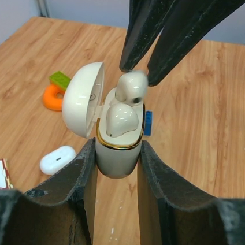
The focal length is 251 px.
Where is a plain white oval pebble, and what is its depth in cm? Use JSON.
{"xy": [57, 160], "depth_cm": 44.2}
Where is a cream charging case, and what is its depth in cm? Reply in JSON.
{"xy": [119, 159], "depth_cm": 11.3}
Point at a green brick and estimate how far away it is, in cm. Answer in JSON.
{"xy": [59, 79], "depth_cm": 57.7}
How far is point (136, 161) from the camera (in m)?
0.12
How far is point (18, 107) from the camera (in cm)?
56.6
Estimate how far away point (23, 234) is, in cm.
3.8
